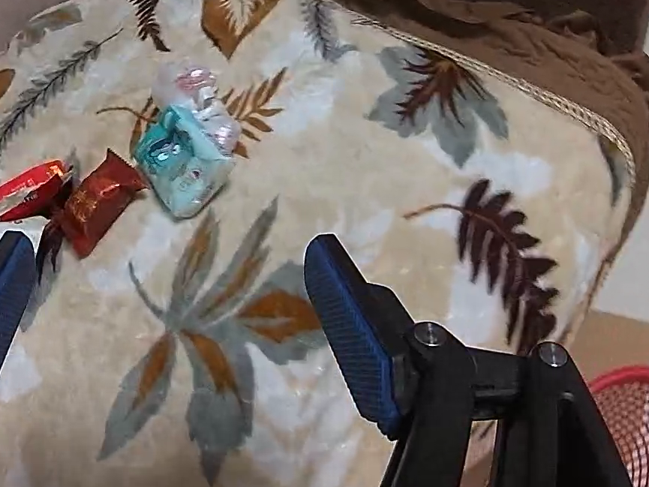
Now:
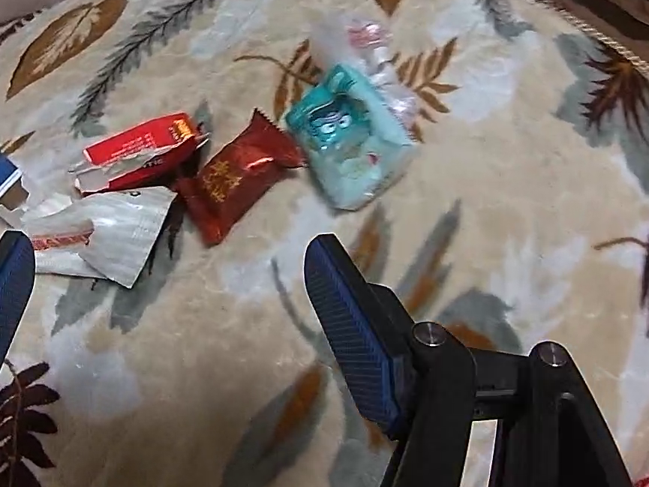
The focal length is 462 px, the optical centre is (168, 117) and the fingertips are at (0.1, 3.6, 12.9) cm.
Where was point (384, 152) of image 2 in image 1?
[203, 168]
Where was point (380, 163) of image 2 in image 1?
[202, 176]
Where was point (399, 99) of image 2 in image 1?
[222, 126]
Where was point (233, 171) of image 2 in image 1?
[90, 197]
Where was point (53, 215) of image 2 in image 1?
out of view
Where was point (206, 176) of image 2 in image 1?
[72, 204]
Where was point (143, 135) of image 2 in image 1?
[26, 179]
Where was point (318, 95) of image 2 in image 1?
[156, 132]
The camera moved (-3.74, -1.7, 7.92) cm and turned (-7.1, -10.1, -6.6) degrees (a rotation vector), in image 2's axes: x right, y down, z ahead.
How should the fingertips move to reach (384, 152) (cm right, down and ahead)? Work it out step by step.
Match in image 1: (203, 168)
Lens distortion: too large to triangulate
Depth ≈ 22.4 cm
Right of the camera ≈ 11.3 cm
Down from the camera ≈ 1.8 cm
Offset = (right, down, depth) - fingertips = (11.3, 1.8, 22.4) - (0.1, 3.6, 12.9) = (11.2, -1.8, 9.5) cm
Between the fingers? no
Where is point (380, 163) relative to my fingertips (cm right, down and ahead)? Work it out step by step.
Match in image 1: (202, 176)
Lens distortion: too large to triangulate
Depth ≈ 22.4 cm
Right of the camera ≈ 11.1 cm
Down from the camera ≈ 2.4 cm
Offset = (right, down, depth) - fingertips = (11.1, 2.4, 22.4) - (0.1, 3.6, 12.9) = (11.0, -1.2, 9.5) cm
Between the fingers? no
